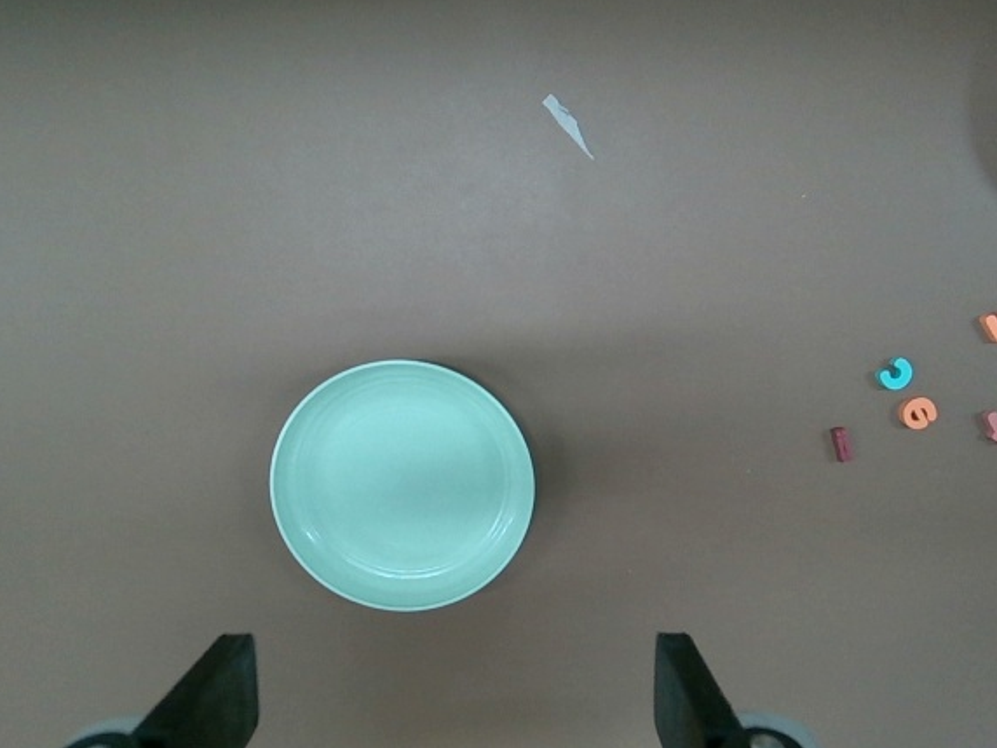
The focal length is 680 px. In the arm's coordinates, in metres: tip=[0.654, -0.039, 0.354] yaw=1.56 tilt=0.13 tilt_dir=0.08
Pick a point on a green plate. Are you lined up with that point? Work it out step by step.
Green plate: at (401, 483)
Where the gripper would land: (481, 373)
Gap right in the image ≈ -0.063 m
Gap up in the image ≈ -0.085 m
Image right, in the arm's axes = (cos(yaw), sin(yaw)) = (cos(1.56), sin(1.56)) = (0.011, 1.000)
Image up, in the arm's axes = (-sin(yaw), cos(yaw)) = (-1.000, 0.011)
Move = gap right × image right + gap up × image up = -0.063 × (0.011, 1.000) + (-0.085) × (-1.000, 0.011) = (0.084, -0.064) m
Goal = tip + move = (0.654, -0.039) + (0.084, -0.064) = (0.738, -0.103) m
Length of the move = √(0.084² + (-0.064)²) = 0.106 m
Lined up (within 0.02 m)? 0.106 ≥ 0.02, so no
